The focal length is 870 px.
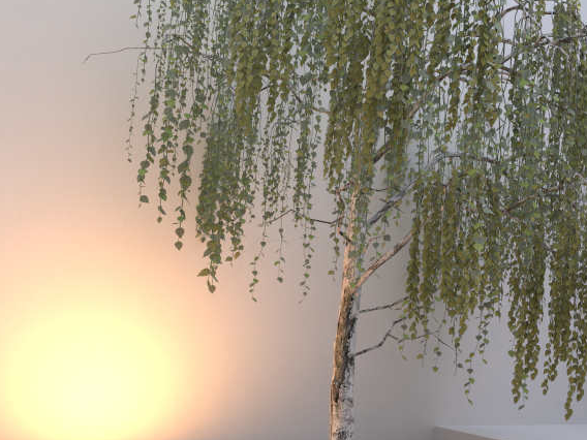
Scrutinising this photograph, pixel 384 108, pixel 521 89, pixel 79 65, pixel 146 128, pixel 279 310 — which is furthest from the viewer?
pixel 279 310

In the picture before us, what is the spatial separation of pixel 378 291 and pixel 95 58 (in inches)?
62.5

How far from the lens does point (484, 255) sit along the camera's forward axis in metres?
2.68

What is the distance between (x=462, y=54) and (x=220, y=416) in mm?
1961

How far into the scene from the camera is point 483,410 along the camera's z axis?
14.3 feet

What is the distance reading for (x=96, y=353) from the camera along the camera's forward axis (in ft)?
11.7

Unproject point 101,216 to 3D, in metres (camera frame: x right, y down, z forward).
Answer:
(-0.74, 0.00, 3.61)

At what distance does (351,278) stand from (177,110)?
103 cm

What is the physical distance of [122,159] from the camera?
367 centimetres

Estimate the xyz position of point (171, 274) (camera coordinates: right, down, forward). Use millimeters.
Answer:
(-497, 230, 3716)

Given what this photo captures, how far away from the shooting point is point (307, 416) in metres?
3.93

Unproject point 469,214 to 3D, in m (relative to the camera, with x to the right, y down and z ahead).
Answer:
(0.53, -0.02, 2.65)

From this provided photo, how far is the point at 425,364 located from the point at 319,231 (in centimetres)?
87

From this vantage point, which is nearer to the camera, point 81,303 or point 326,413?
point 81,303

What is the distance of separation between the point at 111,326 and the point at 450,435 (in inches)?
66.1

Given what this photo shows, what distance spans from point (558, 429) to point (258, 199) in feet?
6.57

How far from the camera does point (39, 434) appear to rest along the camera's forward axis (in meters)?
3.45

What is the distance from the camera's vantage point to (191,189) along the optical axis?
149 inches

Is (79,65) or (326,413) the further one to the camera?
(326,413)

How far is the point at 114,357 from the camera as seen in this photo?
11.8 ft

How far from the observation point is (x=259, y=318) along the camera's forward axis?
3869mm

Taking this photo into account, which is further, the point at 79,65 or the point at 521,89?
the point at 79,65

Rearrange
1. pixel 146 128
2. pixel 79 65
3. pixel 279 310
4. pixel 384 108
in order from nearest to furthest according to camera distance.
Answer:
pixel 384 108 → pixel 146 128 → pixel 79 65 → pixel 279 310
